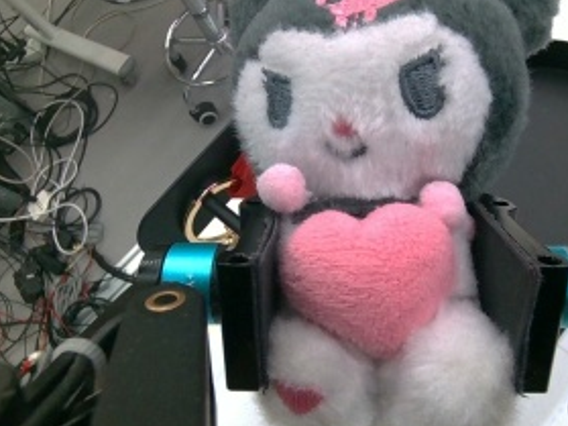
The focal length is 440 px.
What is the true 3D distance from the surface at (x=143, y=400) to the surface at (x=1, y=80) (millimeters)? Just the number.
1747
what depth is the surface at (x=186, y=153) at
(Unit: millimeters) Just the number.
1207
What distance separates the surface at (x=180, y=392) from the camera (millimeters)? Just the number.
54
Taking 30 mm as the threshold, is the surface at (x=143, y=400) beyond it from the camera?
Yep
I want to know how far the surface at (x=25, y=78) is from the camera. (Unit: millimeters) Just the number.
1531
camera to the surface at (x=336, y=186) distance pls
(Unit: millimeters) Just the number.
74
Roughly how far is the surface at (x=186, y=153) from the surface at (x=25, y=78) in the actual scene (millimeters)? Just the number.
730
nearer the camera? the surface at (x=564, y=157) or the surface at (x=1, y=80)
surface at (x=564, y=157)
